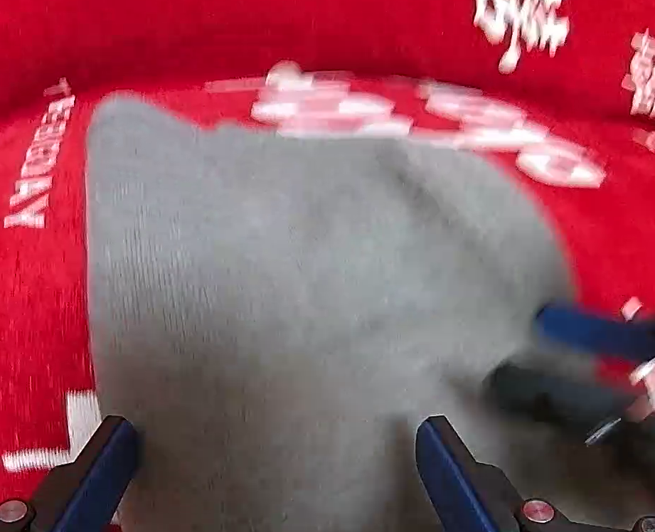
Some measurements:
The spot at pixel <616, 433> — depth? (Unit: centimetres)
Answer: 9.9 cm
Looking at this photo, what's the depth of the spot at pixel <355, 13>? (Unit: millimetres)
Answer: 398 mm
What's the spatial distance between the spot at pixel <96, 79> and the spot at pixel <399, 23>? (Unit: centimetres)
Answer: 31.9 cm
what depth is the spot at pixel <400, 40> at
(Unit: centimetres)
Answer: 43.3 cm
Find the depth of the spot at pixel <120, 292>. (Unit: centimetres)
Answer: 13.3 cm
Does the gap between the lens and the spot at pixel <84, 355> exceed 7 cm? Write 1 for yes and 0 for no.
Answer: 1
